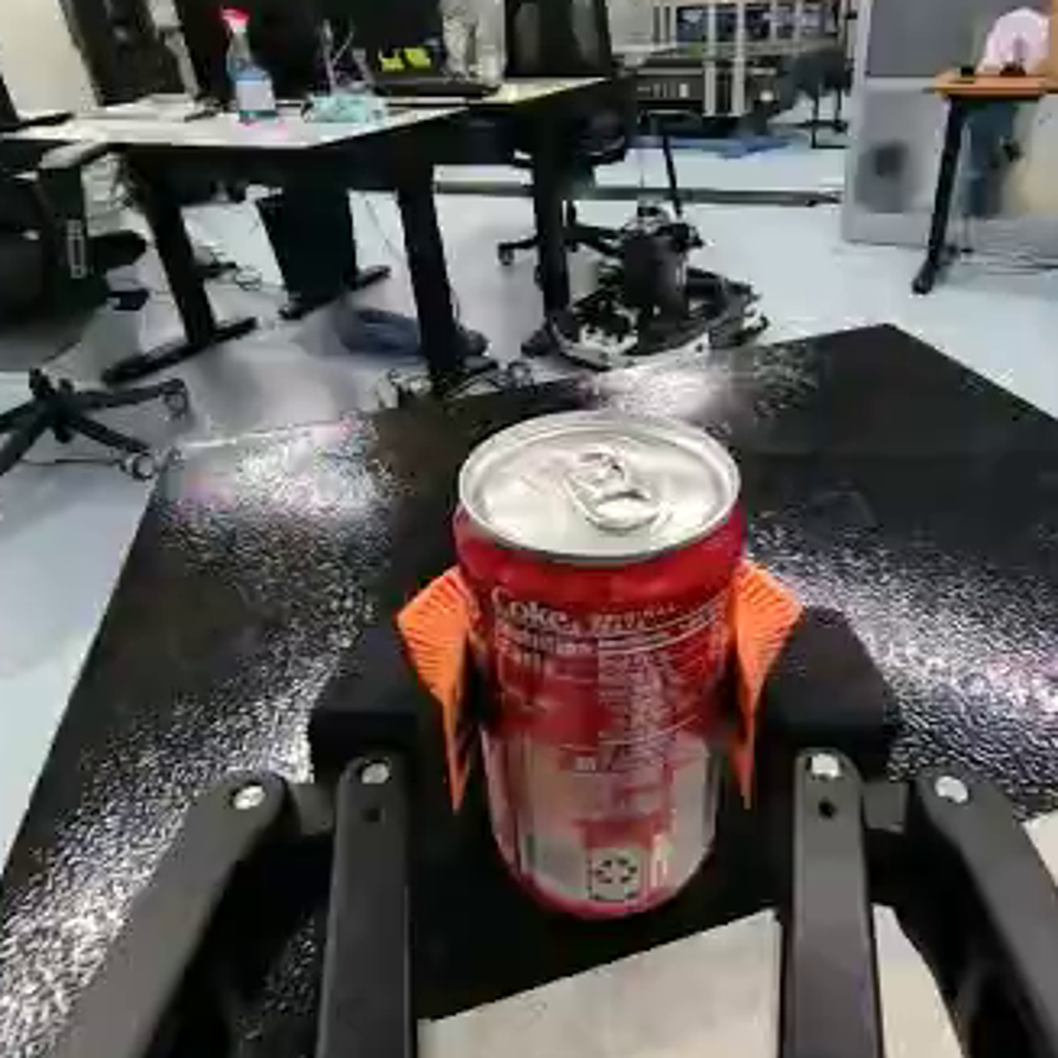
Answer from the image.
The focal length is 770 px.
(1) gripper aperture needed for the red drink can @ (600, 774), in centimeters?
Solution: About 5.0 cm
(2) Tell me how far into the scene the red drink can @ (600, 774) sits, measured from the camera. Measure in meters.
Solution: About 0.157 m
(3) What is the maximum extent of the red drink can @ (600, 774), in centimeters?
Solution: About 11.4 cm
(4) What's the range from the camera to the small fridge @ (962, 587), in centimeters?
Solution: About 30.4 cm
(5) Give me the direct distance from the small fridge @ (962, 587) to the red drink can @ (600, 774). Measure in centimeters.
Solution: About 20.4 cm
